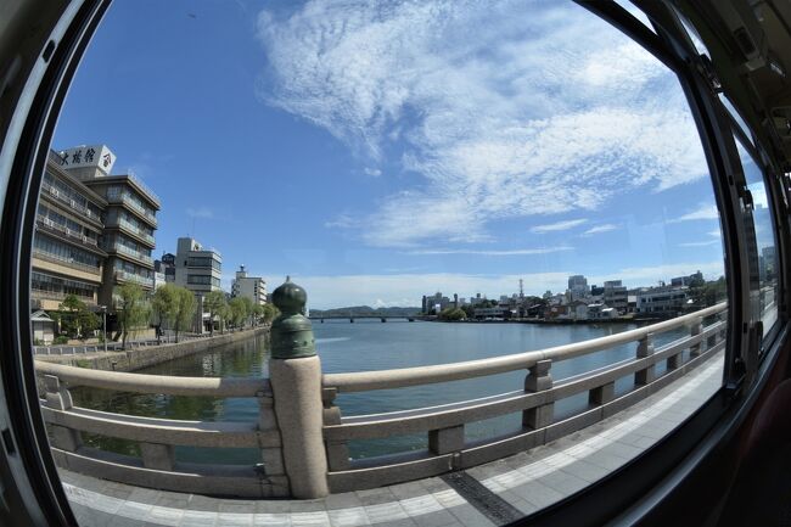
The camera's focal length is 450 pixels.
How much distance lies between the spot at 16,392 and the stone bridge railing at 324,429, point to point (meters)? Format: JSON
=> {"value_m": 2.9}
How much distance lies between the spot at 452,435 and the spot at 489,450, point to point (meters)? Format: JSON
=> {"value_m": 0.6}
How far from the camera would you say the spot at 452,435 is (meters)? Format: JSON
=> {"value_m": 5.5}
